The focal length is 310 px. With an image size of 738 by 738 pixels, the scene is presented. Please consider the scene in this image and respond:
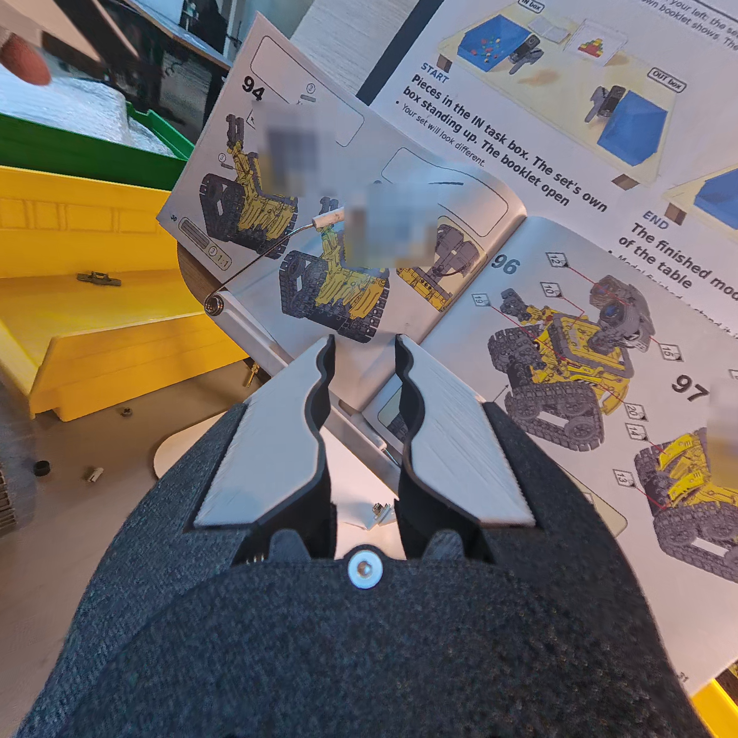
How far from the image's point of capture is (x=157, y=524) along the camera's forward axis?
6.2 cm

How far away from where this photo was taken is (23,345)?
0.871ft

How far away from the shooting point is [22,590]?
175 mm

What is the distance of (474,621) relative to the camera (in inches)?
1.80

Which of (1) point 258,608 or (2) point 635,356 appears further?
(2) point 635,356

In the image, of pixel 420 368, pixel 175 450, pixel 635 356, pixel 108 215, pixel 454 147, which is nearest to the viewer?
pixel 420 368

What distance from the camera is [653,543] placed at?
5.04 inches

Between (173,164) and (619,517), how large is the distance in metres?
0.641

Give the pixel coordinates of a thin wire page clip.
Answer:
(259,255)

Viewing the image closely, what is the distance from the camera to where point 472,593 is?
0.160 ft

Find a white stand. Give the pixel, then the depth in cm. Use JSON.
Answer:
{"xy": [247, 331], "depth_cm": 16.4}

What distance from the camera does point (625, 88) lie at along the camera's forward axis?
140 mm

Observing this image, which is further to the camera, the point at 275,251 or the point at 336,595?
the point at 275,251

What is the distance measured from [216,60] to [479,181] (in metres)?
3.336

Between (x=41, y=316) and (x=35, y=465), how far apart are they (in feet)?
0.539

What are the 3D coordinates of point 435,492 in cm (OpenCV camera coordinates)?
(1.5, 2.7, 6.8)

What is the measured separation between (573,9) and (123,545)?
26.3 centimetres

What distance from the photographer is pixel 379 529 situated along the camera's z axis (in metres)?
0.302

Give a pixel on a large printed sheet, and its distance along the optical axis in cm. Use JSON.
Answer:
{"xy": [559, 120], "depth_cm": 14.6}

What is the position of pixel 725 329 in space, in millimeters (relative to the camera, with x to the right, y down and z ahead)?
(149, -17, 129)
